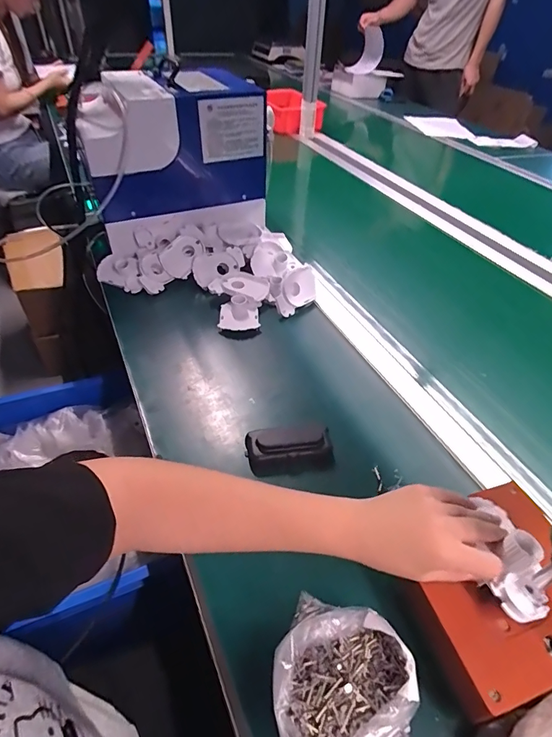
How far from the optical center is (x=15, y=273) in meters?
1.224

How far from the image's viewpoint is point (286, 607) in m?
0.391

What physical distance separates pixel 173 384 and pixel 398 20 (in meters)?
1.797

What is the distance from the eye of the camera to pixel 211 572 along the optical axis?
0.383m

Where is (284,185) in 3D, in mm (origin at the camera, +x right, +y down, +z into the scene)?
(29, -644, 1460)

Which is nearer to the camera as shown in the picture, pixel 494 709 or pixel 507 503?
pixel 494 709

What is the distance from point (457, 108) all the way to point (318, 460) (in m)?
1.873

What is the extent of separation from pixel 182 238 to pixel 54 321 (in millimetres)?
819

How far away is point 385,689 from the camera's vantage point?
1.069ft

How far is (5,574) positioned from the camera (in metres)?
0.238

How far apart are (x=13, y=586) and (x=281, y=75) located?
220.1 centimetres

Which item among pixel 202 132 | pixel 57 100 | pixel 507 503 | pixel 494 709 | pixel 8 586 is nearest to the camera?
pixel 8 586

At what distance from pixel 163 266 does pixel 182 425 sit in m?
0.344

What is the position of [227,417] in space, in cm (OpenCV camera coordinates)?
(-6.6, 6.6, 56.4)

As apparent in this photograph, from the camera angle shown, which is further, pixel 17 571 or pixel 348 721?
pixel 348 721

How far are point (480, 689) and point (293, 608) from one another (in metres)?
0.160

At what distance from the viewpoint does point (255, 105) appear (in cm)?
68.6

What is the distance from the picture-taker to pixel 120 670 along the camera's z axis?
1.807 ft

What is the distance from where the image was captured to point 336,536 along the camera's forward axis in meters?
0.340

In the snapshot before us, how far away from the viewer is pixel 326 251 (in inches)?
68.20

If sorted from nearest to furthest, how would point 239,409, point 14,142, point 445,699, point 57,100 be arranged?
1. point 445,699
2. point 239,409
3. point 57,100
4. point 14,142

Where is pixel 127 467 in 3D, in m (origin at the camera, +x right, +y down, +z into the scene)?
(-0.124, 0.083, 0.347)

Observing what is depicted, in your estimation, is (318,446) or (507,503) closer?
(507,503)
